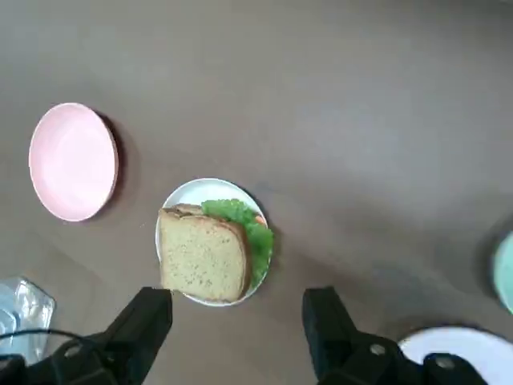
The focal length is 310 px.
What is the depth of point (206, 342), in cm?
47.9
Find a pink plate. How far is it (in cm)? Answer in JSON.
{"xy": [72, 152], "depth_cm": 54.6}
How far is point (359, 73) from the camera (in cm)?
37.9
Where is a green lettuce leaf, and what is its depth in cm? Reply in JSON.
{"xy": [234, 210], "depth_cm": 41.6}
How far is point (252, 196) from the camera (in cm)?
43.7
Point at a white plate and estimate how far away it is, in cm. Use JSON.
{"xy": [196, 192], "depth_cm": 45.8}
